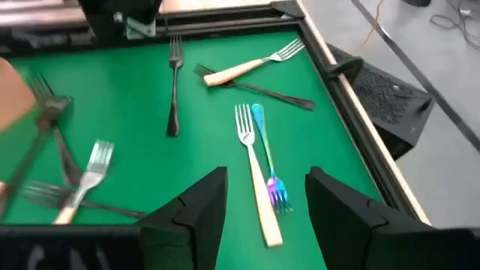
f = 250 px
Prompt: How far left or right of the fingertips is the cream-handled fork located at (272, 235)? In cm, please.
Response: 2.5 cm to the right

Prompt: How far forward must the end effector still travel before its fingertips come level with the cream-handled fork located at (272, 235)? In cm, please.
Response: ~12.9 cm

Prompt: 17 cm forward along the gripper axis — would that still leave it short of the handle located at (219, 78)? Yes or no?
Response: Yes

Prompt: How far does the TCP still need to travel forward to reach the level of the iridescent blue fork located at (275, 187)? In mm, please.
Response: ~182 mm

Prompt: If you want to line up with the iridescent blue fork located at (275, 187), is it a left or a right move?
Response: Right

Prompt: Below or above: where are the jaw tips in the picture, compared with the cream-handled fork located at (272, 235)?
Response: Above

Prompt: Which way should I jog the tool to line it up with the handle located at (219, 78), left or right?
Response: Left

